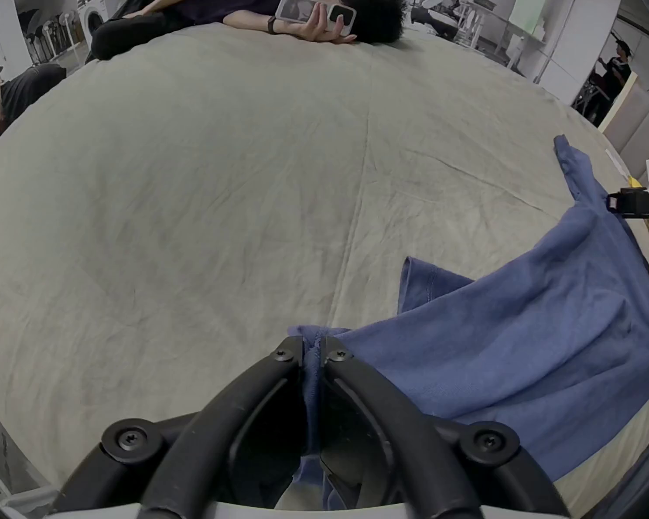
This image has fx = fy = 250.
Question: Work out whether the surface at (x=382, y=153) or the surface at (x=348, y=42) is the more distant one.
Answer: the surface at (x=348, y=42)

Question: Guess how far the surface at (x=490, y=152) is from the lens. [mm] A rough figure will do.
Answer: 236 millimetres

Question: Along the viewing direction, how far away is the surface at (x=414, y=69)? [mm] A rough figure will do.
Answer: 322 millimetres

Question: Is the surface at (x=486, y=216) or the surface at (x=185, y=384) the nearer one?
Answer: the surface at (x=185, y=384)

Question: camera to the surface at (x=410, y=329) distance pls
[mm] A rough figure will do.
Answer: 135 millimetres

